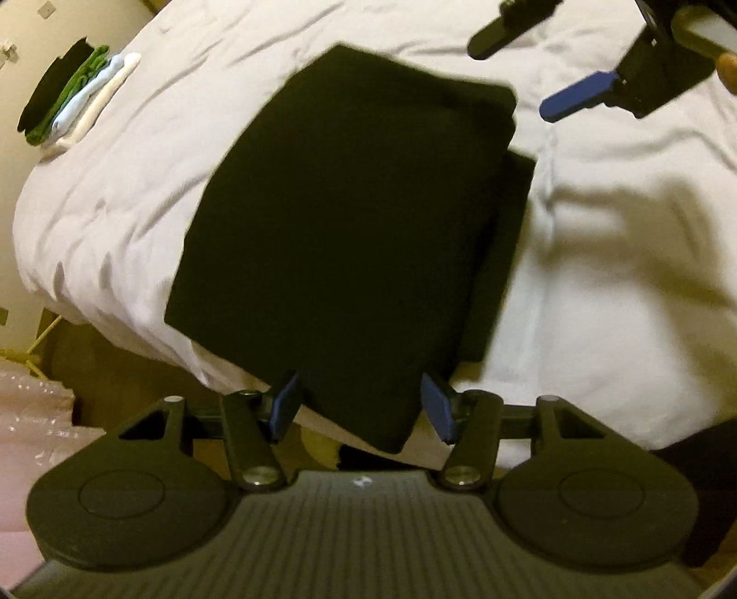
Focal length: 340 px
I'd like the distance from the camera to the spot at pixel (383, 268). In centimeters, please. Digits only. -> 20.7
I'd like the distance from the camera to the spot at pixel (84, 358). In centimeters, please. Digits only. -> 110.9
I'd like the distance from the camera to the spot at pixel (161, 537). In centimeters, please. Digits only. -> 4.0
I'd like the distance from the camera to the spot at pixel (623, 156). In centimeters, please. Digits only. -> 21.1
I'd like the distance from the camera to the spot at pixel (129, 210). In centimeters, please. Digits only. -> 32.6
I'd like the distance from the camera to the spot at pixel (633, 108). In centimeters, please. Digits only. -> 14.7
